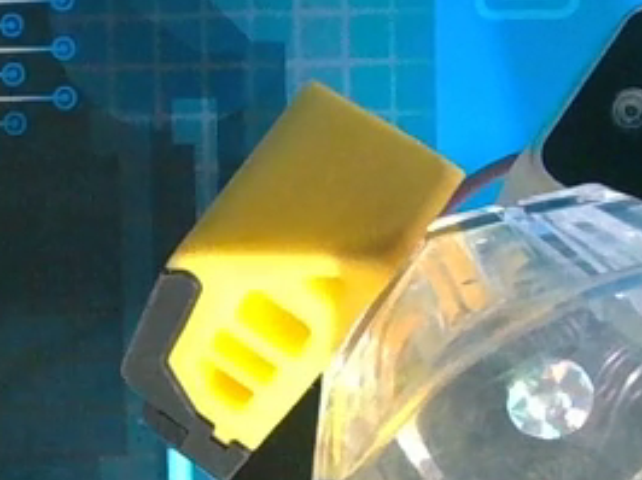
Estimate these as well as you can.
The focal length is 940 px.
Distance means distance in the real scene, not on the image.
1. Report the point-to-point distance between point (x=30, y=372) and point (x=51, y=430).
roughly 4.8 centimetres
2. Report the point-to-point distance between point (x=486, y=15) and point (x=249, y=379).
roughly 59.6 centimetres
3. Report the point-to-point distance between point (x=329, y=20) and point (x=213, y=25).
roughly 8.6 centimetres
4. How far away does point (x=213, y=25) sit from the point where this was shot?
Point (x=213, y=25) sits about 69.3 centimetres away.
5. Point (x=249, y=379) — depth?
Depth: 13.4 centimetres.
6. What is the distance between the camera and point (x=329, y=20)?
Somewhere near 69.0 centimetres.
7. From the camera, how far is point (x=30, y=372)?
About 71.8 centimetres from the camera.
